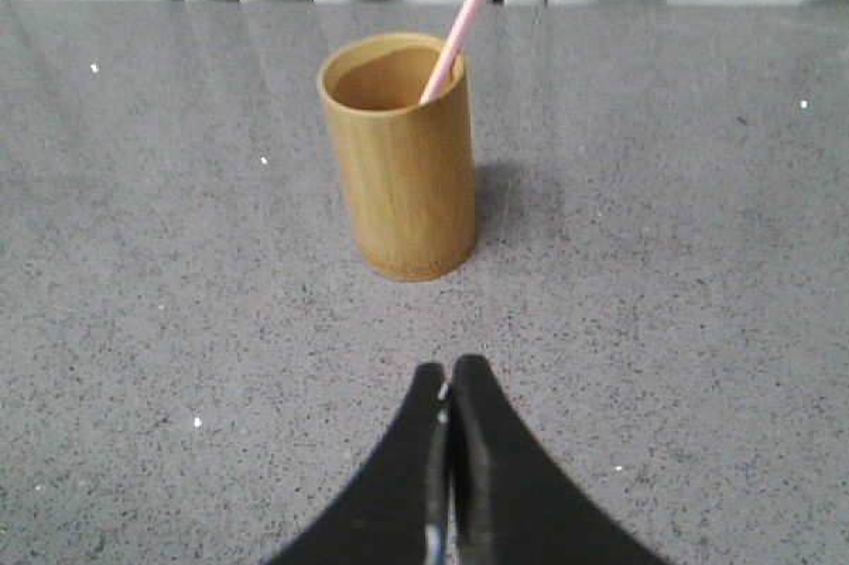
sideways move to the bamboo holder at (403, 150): left 3 cm
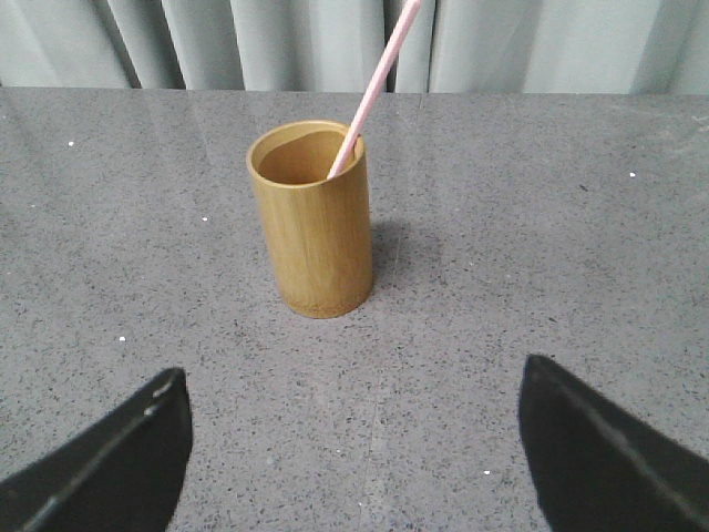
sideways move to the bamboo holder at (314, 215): left 3 cm
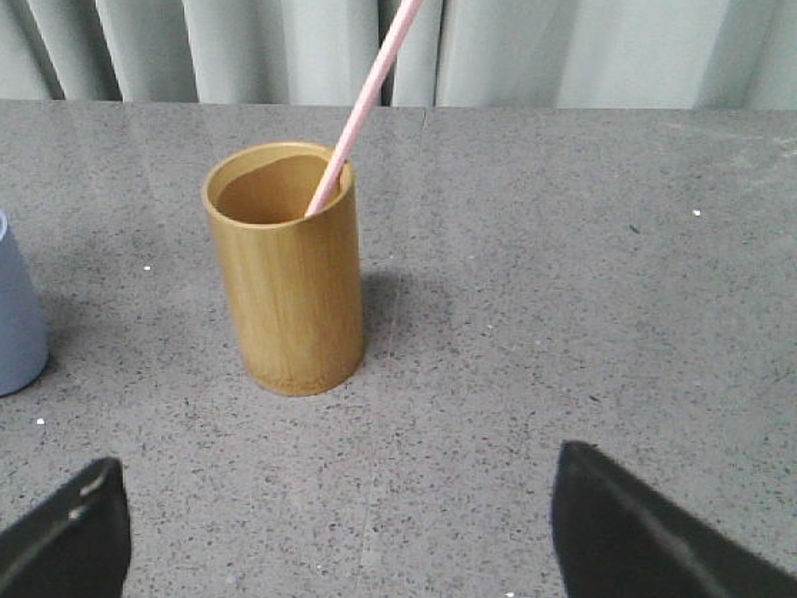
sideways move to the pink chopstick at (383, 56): right 2 cm
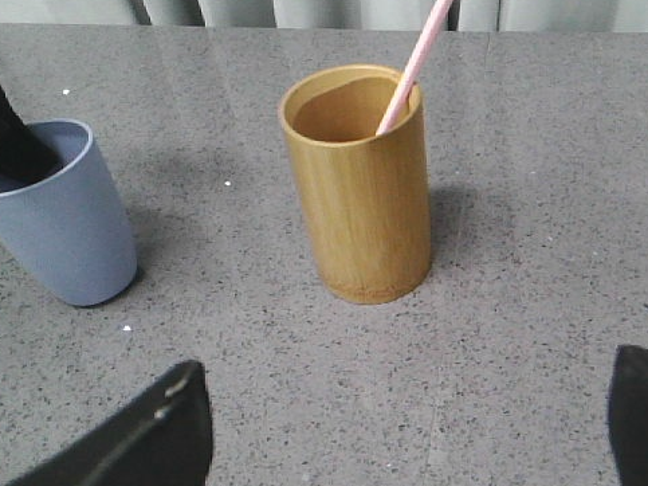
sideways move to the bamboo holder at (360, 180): left 3 cm
